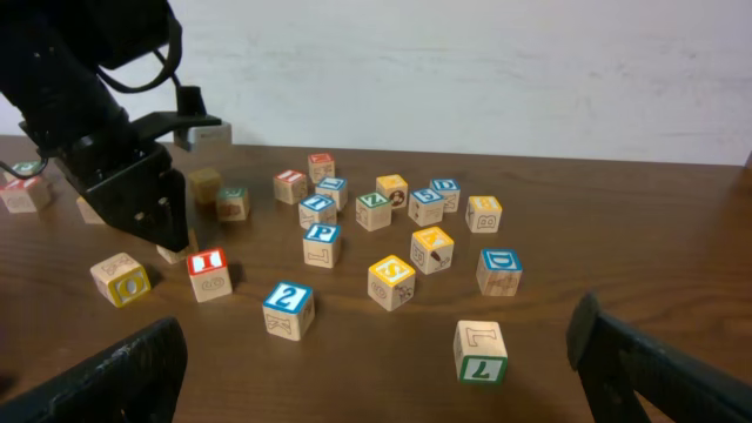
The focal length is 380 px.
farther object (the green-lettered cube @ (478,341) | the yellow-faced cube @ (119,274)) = yellow-faced cube
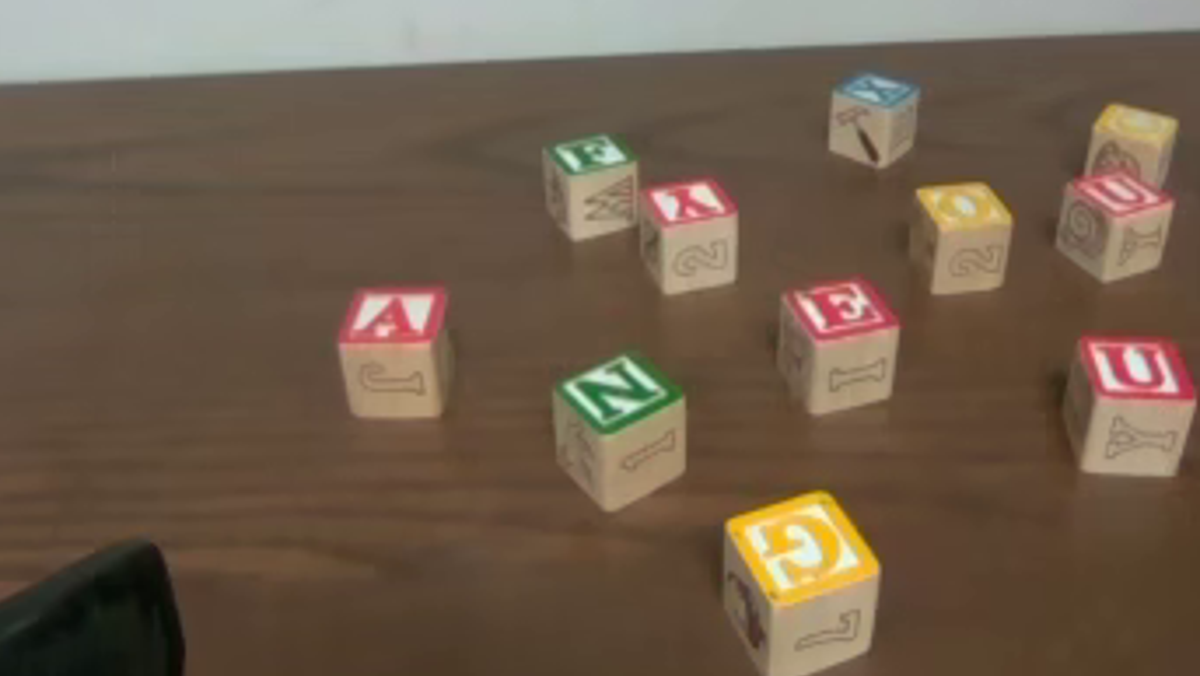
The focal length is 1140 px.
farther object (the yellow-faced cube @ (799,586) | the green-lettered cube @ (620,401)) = green-lettered cube
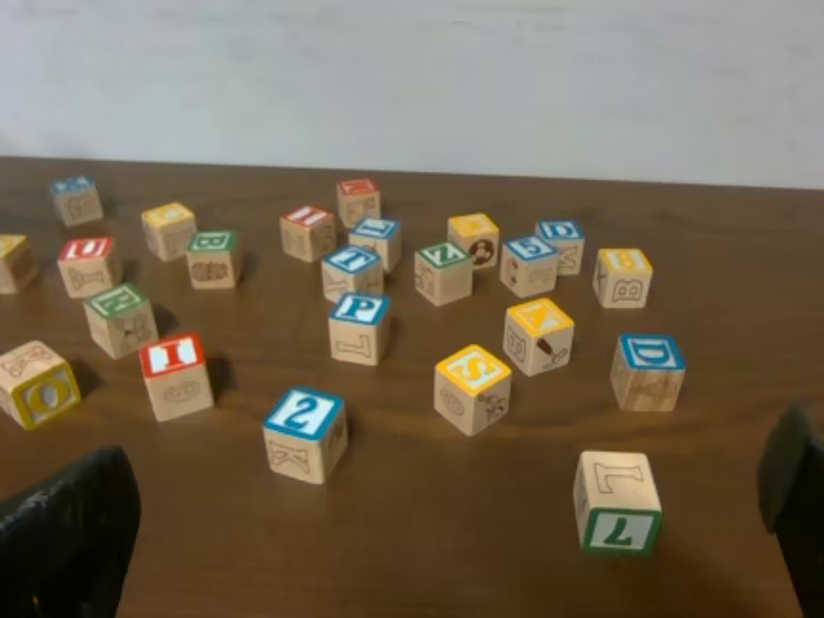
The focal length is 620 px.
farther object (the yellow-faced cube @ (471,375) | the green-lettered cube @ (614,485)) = yellow-faced cube
